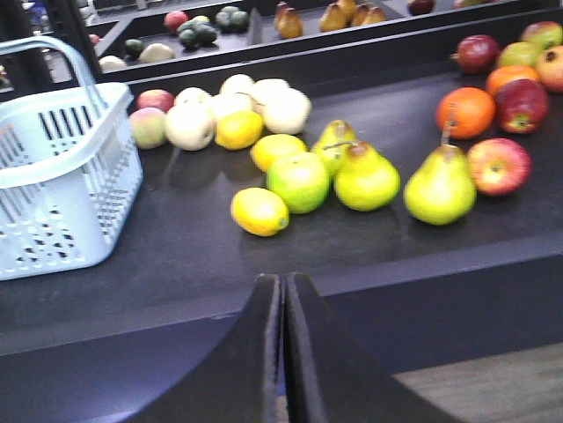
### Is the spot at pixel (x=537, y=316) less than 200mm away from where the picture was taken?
no

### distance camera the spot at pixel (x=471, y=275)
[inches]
13.9

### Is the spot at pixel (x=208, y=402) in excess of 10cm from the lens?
no

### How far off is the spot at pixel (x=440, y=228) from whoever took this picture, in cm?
51.0

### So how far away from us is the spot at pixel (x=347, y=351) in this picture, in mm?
79

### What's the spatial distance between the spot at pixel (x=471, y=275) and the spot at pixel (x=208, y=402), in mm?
336

